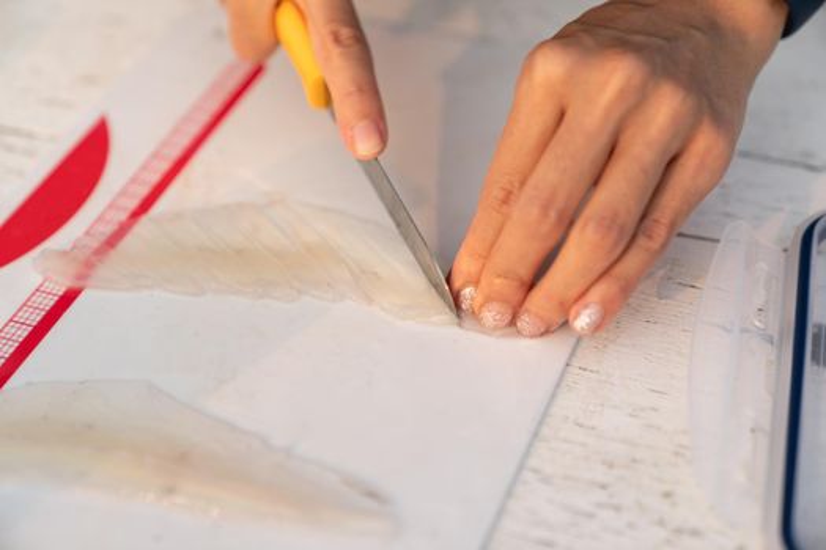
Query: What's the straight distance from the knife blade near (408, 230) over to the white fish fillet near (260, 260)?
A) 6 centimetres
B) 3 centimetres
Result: A) 6 centimetres
